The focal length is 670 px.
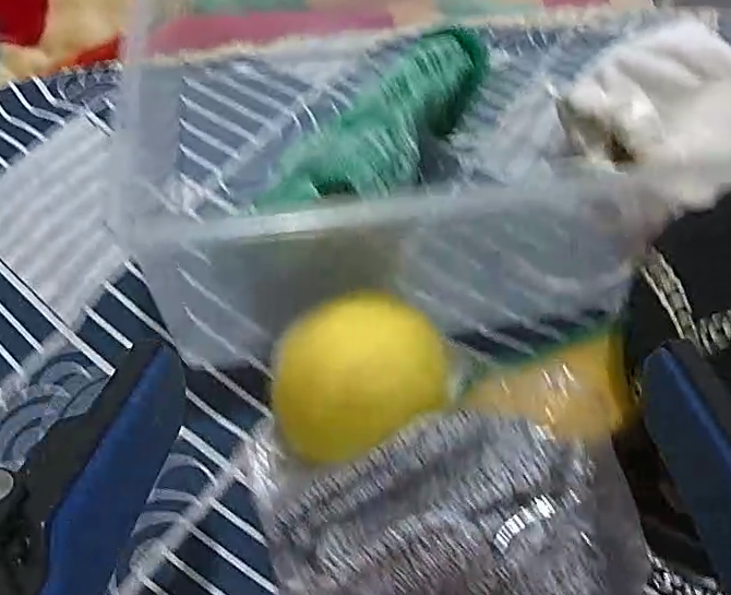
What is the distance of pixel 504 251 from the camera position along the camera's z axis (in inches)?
6.87

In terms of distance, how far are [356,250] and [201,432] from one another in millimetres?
78

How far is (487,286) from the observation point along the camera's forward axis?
19.0 cm

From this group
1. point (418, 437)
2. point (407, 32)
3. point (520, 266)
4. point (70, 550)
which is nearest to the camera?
point (70, 550)

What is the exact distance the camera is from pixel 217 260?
0.15 meters

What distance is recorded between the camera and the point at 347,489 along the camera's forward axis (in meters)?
0.14

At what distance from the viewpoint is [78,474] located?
0.267ft

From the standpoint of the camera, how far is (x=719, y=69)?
0.23 m

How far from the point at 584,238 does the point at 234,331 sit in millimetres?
100

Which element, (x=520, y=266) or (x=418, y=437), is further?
(x=520, y=266)

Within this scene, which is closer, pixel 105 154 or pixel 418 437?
pixel 418 437

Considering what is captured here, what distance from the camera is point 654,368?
0.354ft

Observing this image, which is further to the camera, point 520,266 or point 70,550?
point 520,266

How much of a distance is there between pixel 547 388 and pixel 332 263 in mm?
62

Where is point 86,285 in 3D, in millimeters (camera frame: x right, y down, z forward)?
(-95, -1, 216)

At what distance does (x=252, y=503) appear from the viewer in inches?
7.25

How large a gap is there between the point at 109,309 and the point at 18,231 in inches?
2.11

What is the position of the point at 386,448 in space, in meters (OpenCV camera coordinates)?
(0.004, 0.032, 0.141)

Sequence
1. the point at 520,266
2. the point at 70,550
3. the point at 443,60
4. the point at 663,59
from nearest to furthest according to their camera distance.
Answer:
the point at 70,550, the point at 520,266, the point at 443,60, the point at 663,59

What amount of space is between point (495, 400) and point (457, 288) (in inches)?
1.48

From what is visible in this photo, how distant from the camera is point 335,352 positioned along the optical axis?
16.1 centimetres

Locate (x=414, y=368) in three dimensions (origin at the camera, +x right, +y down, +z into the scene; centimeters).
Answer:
(1.2, 1.8, 16.6)

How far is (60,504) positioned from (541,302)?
0.17m
